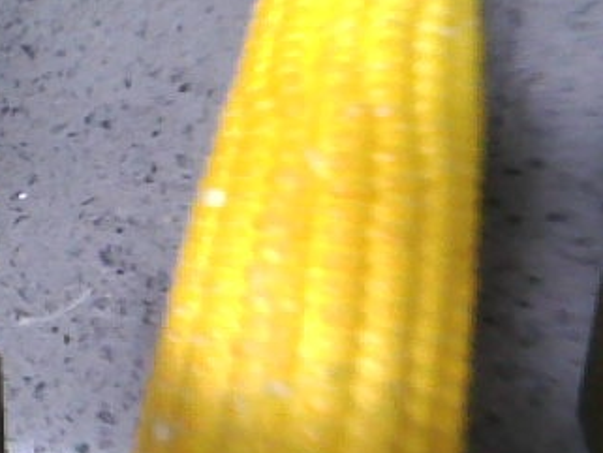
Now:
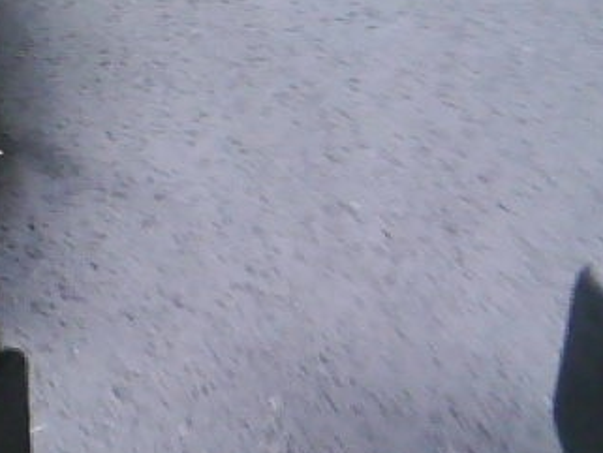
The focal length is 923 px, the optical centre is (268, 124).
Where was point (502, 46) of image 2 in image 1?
out of view
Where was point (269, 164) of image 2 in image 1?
out of view
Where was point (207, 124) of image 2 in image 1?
out of view
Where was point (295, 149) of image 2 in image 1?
out of view
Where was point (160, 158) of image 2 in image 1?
out of view
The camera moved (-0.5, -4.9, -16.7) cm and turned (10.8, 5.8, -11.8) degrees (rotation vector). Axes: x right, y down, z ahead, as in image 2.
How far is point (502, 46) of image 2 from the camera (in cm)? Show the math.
Match in image 1: out of view, so can't triangulate
Depth by eye ~ 42.4 cm
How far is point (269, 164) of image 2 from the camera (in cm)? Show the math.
Match in image 1: out of view, so can't triangulate
Depth by eye ~ 39.5 cm
